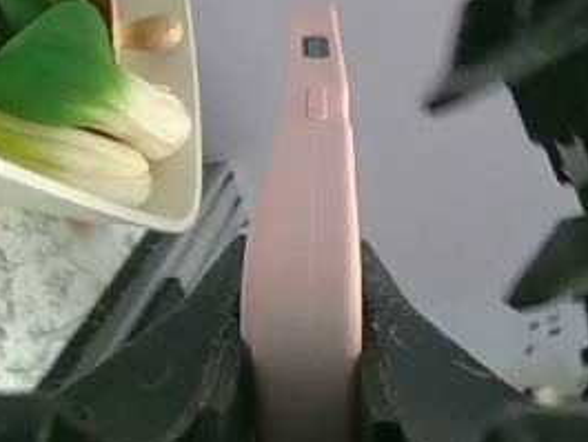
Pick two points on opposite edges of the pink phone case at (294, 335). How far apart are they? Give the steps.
Actual span ~ 1.3 cm
Edges: (245, 335), (360, 335)
Apparent span = 360 - 245 = 115 px
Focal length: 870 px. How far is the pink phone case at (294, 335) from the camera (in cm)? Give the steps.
Distance from the camera = focal length * actual span / apparent span = 870 * 1.3 / 115 = 9.8 cm
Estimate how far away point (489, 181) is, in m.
0.901
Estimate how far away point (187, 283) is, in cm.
78.2
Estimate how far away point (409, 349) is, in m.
0.093
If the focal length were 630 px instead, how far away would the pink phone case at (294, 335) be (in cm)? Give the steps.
Distance from the camera = focal length * actual span / apparent span = 630 * 1.3 / 115 = 7.1 cm
